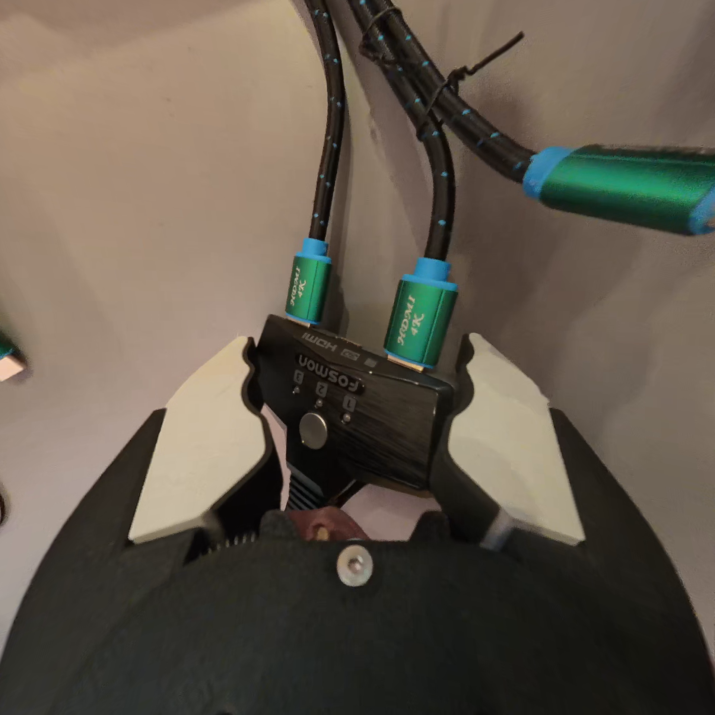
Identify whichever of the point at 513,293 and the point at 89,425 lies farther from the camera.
That's the point at 89,425.
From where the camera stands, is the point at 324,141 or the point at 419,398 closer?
Looks like the point at 419,398.
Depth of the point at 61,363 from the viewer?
I'd estimate 15.9 centimetres.
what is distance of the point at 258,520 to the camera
About 7.2 centimetres from the camera.
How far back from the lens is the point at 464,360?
That's 12.2 centimetres.
